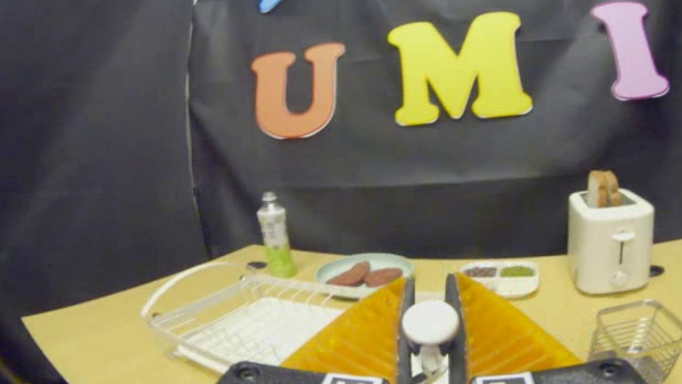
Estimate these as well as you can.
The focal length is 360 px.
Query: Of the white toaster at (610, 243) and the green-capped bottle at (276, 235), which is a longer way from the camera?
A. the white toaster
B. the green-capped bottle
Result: B
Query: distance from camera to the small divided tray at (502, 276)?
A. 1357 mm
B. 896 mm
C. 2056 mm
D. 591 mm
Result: D
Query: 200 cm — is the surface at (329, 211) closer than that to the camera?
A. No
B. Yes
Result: B
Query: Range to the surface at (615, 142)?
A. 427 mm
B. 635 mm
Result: B
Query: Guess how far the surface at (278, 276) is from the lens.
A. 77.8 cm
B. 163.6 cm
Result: A
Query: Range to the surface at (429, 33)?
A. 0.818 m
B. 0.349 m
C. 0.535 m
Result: A
